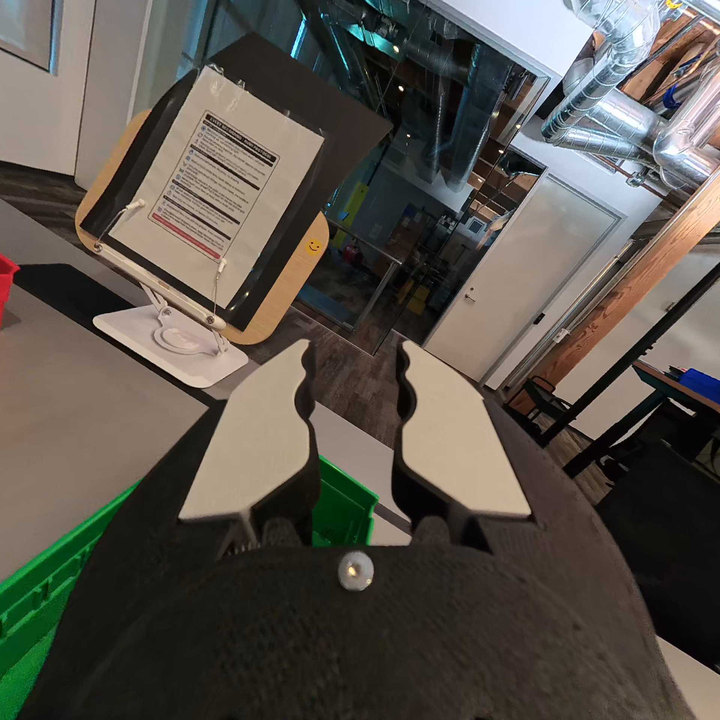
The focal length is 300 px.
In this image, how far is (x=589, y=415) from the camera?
451.0 centimetres

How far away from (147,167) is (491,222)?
384.1 cm

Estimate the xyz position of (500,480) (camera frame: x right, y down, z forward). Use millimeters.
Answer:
(32, 27, 69)

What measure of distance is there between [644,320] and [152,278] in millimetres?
5316

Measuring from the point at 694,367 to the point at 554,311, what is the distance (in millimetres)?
2365

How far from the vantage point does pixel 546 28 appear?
6.260 ft

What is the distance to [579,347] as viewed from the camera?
2491 millimetres

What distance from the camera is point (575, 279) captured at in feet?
11.458

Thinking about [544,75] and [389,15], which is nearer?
[544,75]

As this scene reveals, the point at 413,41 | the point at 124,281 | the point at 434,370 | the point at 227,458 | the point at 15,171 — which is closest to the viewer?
the point at 227,458

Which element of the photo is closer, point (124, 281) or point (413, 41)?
point (124, 281)

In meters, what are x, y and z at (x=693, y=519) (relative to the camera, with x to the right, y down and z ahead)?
(0.944, 0.452, 0.855)

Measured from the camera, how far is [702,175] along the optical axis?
215.5 cm

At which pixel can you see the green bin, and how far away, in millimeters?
[347,502], 387 millimeters

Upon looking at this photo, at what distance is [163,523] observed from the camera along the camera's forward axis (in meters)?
0.061

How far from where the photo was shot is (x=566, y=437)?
4.295 m

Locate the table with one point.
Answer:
[78,420]

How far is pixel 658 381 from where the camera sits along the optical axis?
174.2 centimetres

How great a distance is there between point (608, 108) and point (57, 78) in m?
4.267
